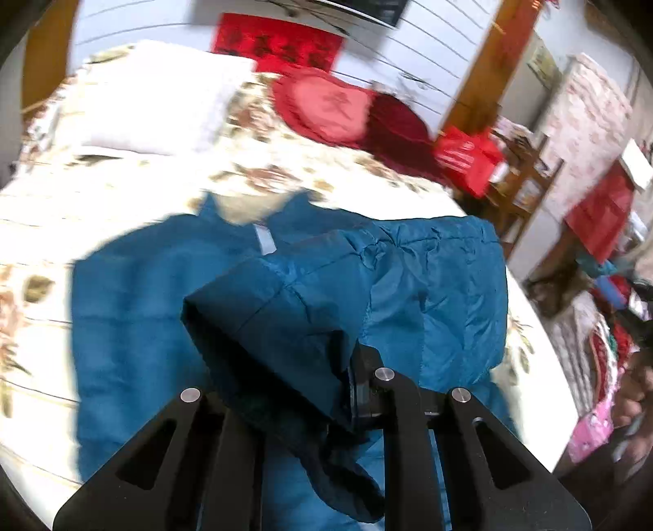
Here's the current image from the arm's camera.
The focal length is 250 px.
How far are the point at <238, 387> and the point at <376, 202> from each other, in centimeters? A rough figure will do. Spell it out.
Fifty-five centimetres.
How far are the point at <214, 107> and the point at <450, 202> from each other, in centimeters? A rough figure will do. Spell it out.
Seventy-eight centimetres.
How far are the point at <538, 235> and the point at <211, 404> from each other, in centimeters? A rough figure will do. Spell it out.
One hundred eighty-two centimetres.
What's the depth to the point at <214, 107>, in centimeters? A rough figure will do. Spell it out.
Fifty centimetres.
Does the gap between the lens and the point at <238, 387> exceed 5 centimetres? Reply YES or NO.
YES.
Depth of the point at <450, 202> from the viewer, in centimeters? A rough figure will do. Spell it out.
Seventy-seven centimetres.
